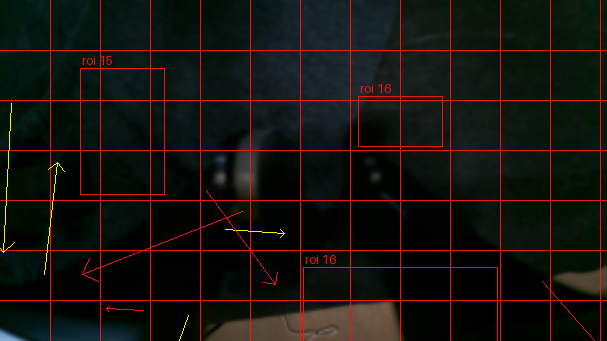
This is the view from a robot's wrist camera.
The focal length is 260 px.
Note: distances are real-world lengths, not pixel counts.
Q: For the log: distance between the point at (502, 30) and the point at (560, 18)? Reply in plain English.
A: 2.2 cm or so.
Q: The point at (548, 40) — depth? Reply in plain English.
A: Roughly 10.4 cm.
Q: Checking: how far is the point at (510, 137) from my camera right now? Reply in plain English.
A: Depth: 11.5 cm.
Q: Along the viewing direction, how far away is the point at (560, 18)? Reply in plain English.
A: I'd say 10.1 cm.
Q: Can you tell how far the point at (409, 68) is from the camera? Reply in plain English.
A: Roughly 11.0 cm.
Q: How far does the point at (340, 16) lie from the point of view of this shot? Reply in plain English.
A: 10.5 cm, roughly.
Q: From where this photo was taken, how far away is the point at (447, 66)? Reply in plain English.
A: Estimated at 10.9 cm.
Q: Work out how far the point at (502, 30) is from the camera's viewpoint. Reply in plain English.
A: The camera is 10.4 cm from the point at (502, 30).
